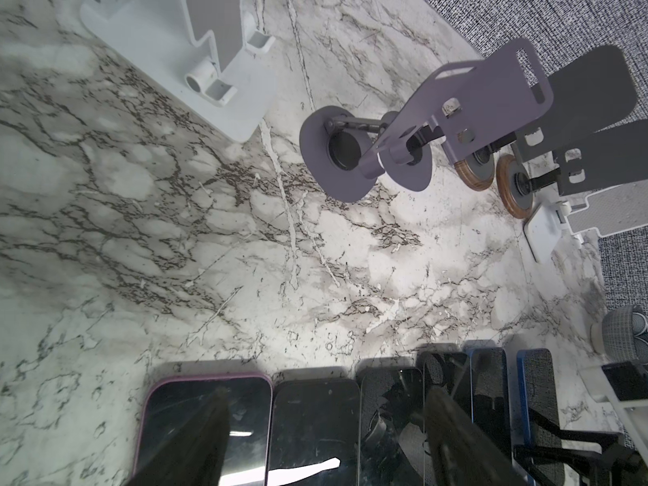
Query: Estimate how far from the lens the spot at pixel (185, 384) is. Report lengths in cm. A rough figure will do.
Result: Maybe 15 cm.
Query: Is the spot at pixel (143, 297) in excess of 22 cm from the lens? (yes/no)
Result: no
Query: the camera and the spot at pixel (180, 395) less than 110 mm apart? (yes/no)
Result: no
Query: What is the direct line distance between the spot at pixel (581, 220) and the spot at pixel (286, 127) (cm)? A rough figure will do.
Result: approx 45 cm
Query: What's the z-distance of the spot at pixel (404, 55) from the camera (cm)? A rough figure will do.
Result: Estimated at 33 cm.
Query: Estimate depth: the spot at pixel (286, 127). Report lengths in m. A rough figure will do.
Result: Depth: 0.23 m.
